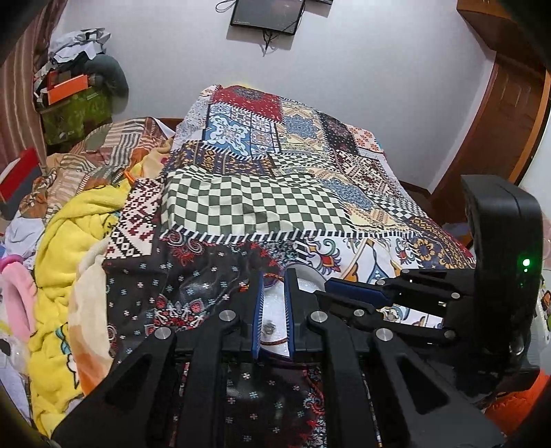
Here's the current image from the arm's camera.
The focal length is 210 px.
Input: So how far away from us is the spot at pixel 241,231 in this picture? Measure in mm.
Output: 249
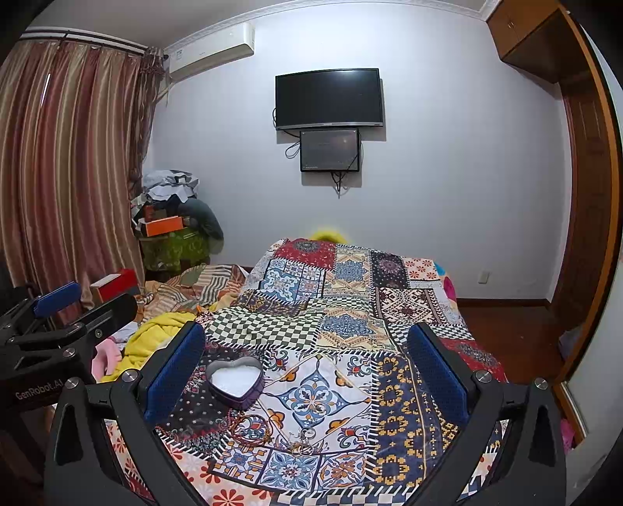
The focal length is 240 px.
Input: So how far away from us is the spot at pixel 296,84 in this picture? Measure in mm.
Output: 1352
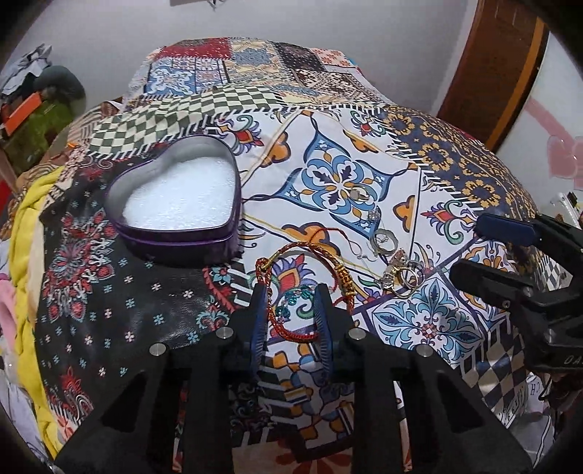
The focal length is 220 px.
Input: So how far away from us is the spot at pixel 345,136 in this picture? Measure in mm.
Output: 211
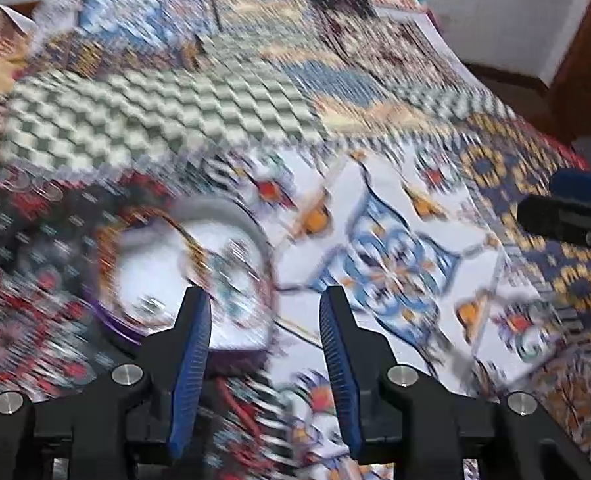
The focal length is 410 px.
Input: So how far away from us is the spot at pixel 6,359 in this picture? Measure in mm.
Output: 163
